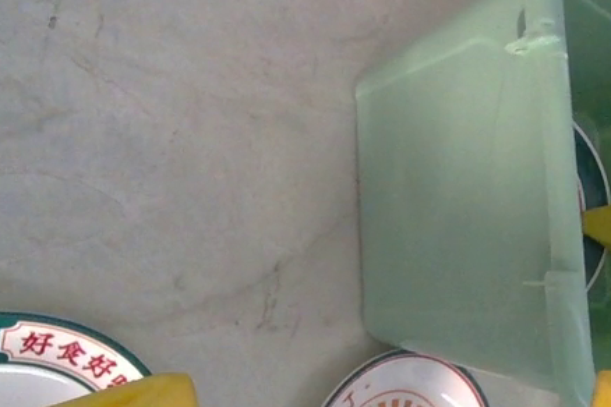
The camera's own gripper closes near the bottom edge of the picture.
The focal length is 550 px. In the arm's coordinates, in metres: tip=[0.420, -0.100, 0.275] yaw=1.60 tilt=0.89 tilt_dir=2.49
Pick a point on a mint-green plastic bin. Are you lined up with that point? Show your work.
Mint-green plastic bin: at (607, 35)
Spot straight below the gripper: (105, 338)
Offset right in the image: about 0.266 m
Offset up in the image: about 0.192 m
Image right, in the arm's axes = (cos(yaw), sin(yaw)) = (cos(1.60), sin(1.60)) = (-0.029, 1.000)
Image up, in the arm's axes = (-sin(yaw), cos(yaw)) = (-1.000, -0.029)
Move = offset right * image right + offset up * image up = 0.266 * (-0.029, 1.000) + 0.192 * (-1.000, -0.029) = (-0.200, 0.260) m
Target = tip + move = (0.420, -0.100) + (-0.200, 0.260) = (0.220, 0.160) m
Distance to move = sqrt((-0.200)^2 + 0.260^2) = 0.328 m
Lined up (within 0.02 m)? 0.328 >= 0.02, so no
